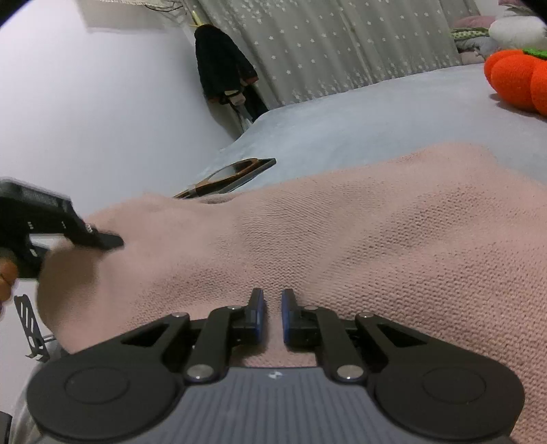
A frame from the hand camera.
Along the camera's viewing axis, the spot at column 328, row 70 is 180.1 centimeters out.
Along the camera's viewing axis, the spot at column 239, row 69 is 171.7 centimeters out.
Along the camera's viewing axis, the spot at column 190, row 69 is 181.1 centimeters out.
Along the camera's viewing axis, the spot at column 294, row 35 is 165.5 centimeters out.
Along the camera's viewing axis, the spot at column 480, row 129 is 26.2 centimeters out.
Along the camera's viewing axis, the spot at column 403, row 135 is 35.8 centimeters out.
